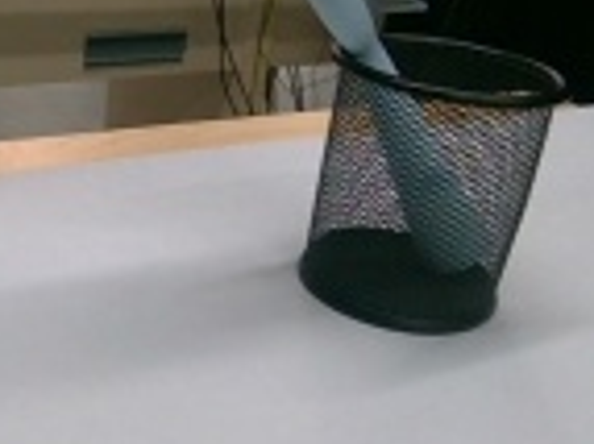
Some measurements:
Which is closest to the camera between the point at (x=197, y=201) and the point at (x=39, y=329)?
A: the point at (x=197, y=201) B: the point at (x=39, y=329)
B
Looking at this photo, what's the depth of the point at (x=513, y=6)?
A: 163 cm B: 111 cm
A
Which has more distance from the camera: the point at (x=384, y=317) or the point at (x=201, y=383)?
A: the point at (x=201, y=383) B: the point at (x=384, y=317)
B
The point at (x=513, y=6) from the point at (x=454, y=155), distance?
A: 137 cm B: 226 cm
A
